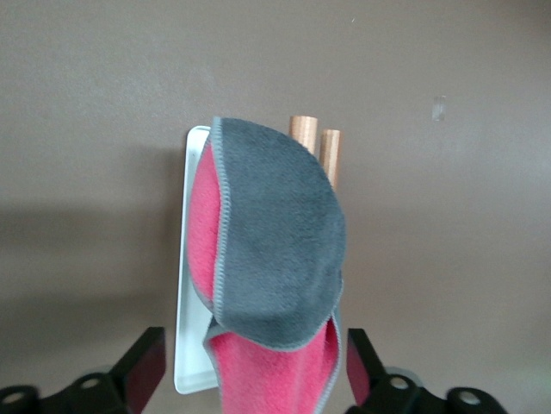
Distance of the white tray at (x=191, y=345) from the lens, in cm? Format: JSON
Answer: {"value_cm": 30.0}
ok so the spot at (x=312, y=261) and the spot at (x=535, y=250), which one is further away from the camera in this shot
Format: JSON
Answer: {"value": "spot at (x=535, y=250)"}
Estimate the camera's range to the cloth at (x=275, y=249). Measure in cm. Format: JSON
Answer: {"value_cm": 18.1}
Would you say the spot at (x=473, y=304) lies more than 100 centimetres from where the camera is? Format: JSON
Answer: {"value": false}
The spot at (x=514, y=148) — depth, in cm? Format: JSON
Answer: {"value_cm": 50.9}
